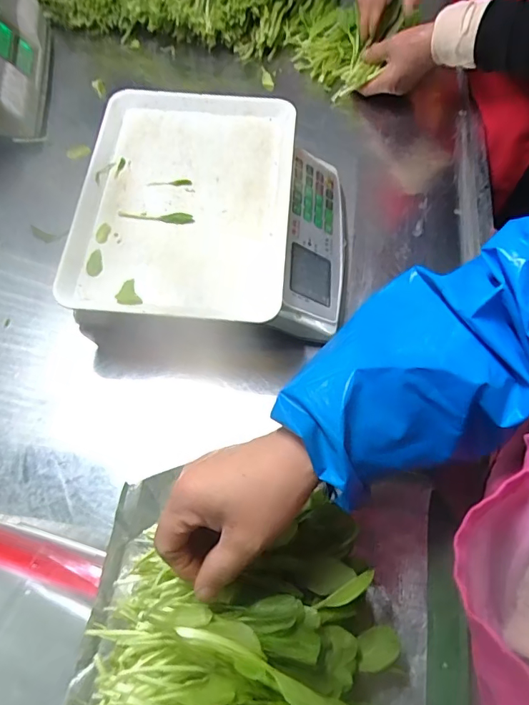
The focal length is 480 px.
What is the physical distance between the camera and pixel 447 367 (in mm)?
295

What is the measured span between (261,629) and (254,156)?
0.44m

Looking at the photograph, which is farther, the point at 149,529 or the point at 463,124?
the point at 463,124

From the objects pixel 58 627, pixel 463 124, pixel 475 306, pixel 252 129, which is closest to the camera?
pixel 475 306

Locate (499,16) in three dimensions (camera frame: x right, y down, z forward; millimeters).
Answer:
(254, -363, 521)

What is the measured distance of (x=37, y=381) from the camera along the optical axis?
0.50 metres

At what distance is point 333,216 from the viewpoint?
553 millimetres

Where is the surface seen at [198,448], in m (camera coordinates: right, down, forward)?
(-0.070, 0.102, 0.510)

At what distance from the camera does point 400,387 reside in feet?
0.98

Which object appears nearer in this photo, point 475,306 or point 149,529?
point 475,306

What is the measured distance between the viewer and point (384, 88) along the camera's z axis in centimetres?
63.2

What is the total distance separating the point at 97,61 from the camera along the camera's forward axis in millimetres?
717

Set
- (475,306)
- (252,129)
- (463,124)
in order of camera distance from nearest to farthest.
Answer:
(475,306)
(252,129)
(463,124)

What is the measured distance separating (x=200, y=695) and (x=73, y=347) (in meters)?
0.35

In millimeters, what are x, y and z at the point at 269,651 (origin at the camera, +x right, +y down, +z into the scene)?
(4, 197, 317)

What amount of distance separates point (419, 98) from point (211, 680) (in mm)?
776

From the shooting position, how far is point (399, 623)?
41.4cm

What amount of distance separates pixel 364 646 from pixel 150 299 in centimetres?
33.8

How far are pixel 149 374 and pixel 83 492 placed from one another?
13.9 centimetres

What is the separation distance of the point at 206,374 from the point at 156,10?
0.51 metres

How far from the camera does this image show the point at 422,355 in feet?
0.99

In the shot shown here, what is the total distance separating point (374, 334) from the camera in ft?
1.08

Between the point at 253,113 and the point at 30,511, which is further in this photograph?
the point at 253,113
